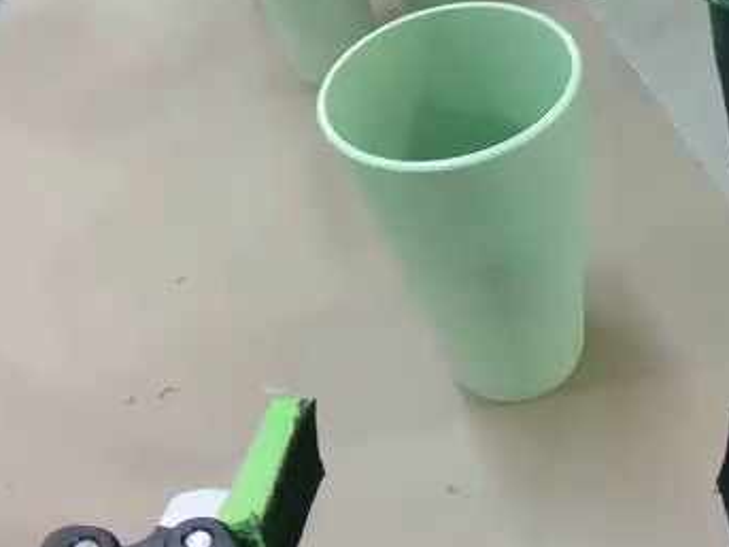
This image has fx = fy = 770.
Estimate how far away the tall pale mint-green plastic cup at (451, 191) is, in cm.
32.0
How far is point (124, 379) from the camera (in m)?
0.403
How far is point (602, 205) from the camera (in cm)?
38.6
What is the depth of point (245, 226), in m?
0.464
